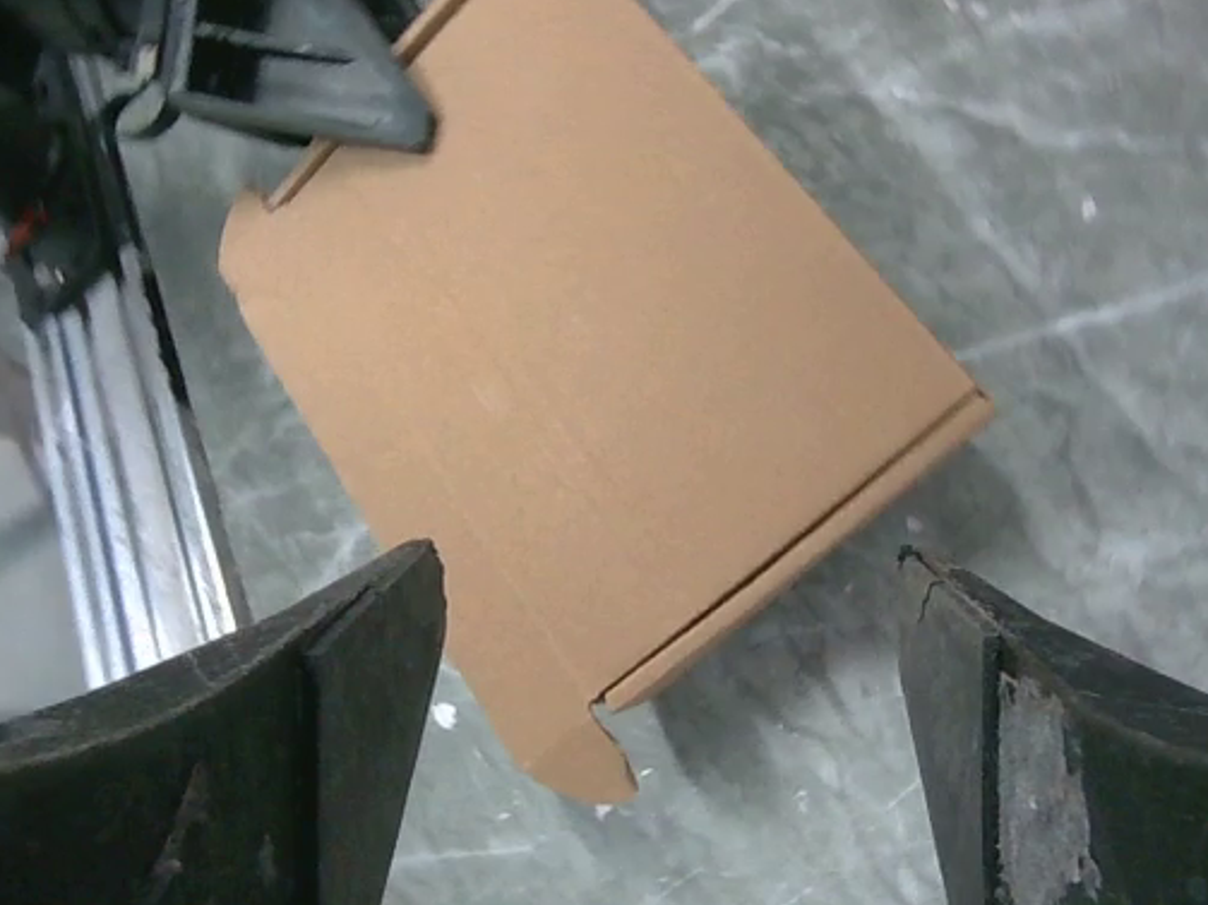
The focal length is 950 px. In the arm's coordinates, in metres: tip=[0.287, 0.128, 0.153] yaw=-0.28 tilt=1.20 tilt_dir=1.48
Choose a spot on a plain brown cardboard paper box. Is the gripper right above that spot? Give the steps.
Plain brown cardboard paper box: at (582, 349)
Going straight down, the gripper lands at: (910, 630)
Offset right in the picture ~ -0.071 m
Offset up in the picture ~ 0.074 m
Picture right, in the arm's axes = (cos(yaw), sin(yaw)) = (cos(-0.28), sin(-0.28)) = (0.961, -0.276)
Picture up, in the arm's axes = (-sin(yaw), cos(yaw)) = (0.276, 0.961)
Move = offset right * picture right + offset up * picture up = -0.071 * (0.961, -0.276) + 0.074 * (0.276, 0.961) = (-0.048, 0.091) m
Goal = tip + move = (0.287, 0.128) + (-0.048, 0.091) = (0.239, 0.219) m
Length of the move = sqrt((-0.048)**2 + 0.091**2) = 0.103 m
Lined up (within 0.02 m)? 0.103 >= 0.02, so no
